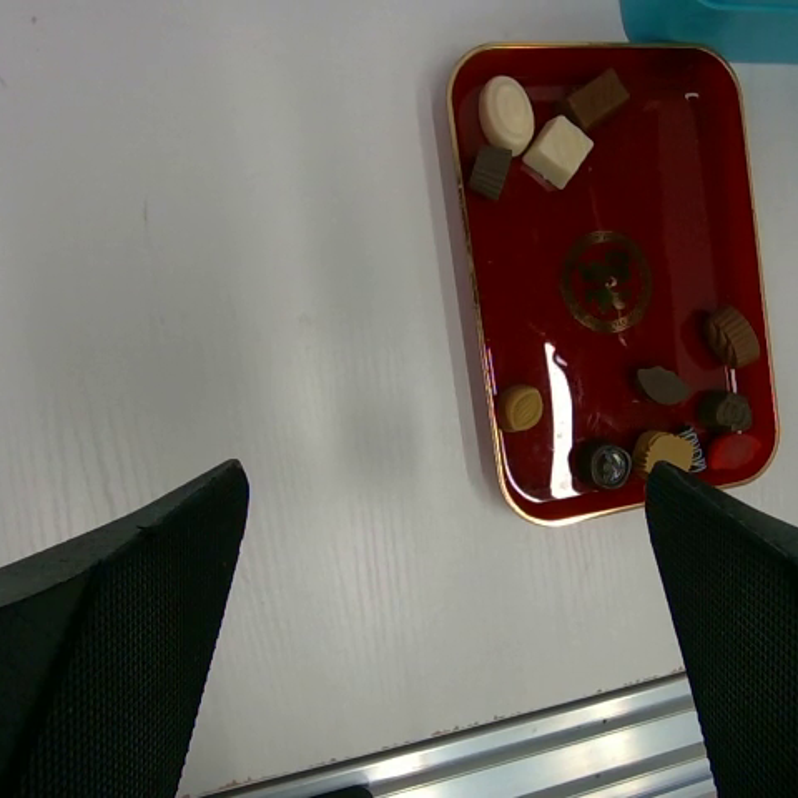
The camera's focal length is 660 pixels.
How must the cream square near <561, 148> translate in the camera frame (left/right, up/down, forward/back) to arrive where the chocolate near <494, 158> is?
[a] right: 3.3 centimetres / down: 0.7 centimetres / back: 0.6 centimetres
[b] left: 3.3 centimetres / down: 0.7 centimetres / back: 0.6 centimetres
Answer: [b]
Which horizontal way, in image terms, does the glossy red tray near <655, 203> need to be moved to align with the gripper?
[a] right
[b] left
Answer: [b]
